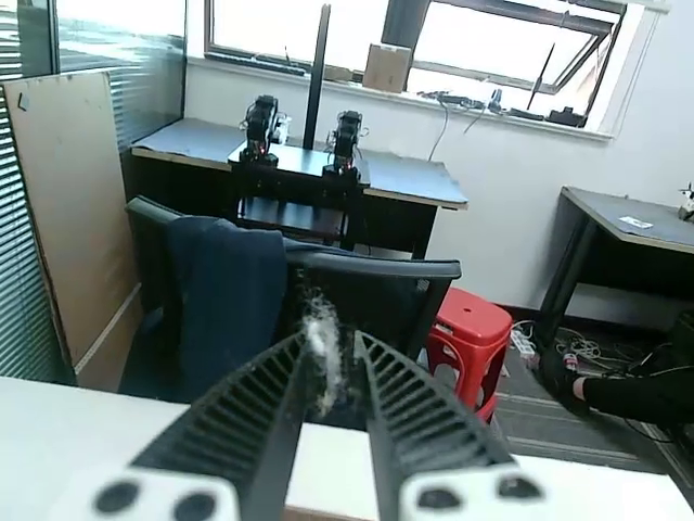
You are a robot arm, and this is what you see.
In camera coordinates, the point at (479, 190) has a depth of 2.09 metres.
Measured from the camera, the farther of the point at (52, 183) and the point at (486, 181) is the point at (486, 181).
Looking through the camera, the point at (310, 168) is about 1.28 metres away.
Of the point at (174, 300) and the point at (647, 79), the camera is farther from the point at (647, 79).
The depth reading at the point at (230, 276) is 0.55 metres.
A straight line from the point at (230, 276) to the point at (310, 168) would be 0.77 metres long.
